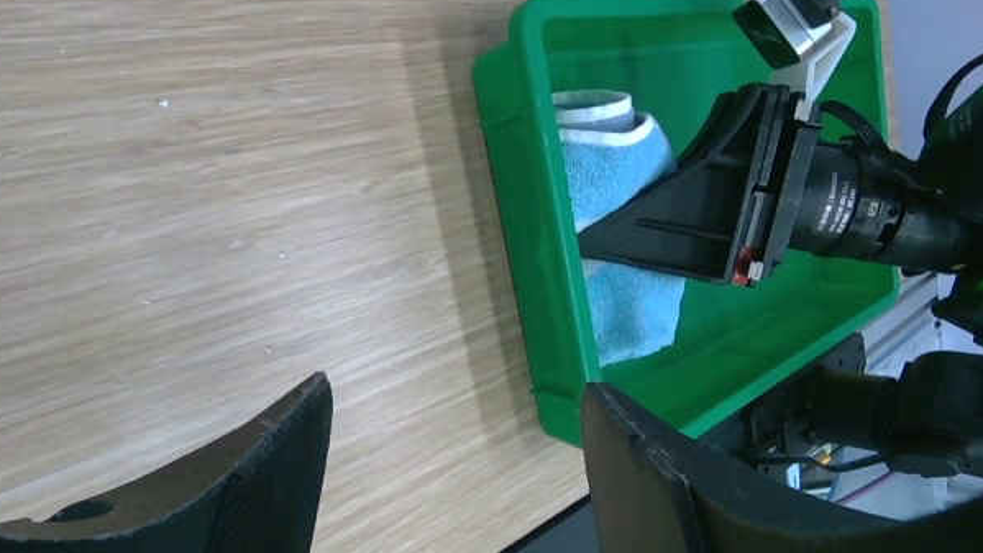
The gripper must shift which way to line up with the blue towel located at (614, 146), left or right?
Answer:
right
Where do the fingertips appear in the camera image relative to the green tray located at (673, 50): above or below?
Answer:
below
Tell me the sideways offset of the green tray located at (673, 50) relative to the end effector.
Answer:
142 mm right
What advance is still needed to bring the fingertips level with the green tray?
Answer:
334 mm
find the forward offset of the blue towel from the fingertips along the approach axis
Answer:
187 mm
